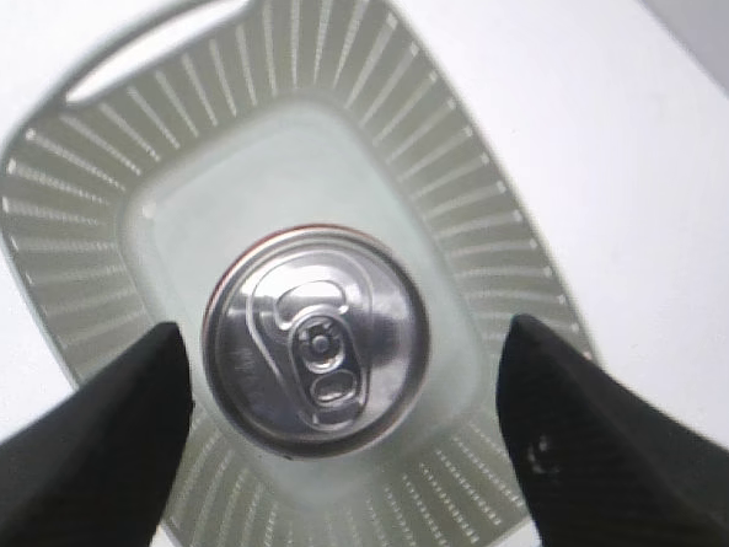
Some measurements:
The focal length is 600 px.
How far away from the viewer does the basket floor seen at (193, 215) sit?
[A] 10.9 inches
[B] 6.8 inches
A
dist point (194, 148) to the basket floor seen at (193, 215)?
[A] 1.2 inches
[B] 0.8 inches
A
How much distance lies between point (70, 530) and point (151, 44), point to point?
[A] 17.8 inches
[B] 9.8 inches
B
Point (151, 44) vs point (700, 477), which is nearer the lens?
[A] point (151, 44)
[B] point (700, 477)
B
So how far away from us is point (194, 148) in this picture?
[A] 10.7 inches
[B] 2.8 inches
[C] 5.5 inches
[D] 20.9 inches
A
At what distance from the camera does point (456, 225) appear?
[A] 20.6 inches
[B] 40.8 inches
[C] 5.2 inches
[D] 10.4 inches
D
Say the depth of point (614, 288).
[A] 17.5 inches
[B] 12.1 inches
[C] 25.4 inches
B
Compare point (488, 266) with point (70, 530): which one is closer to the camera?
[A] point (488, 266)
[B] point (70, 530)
B
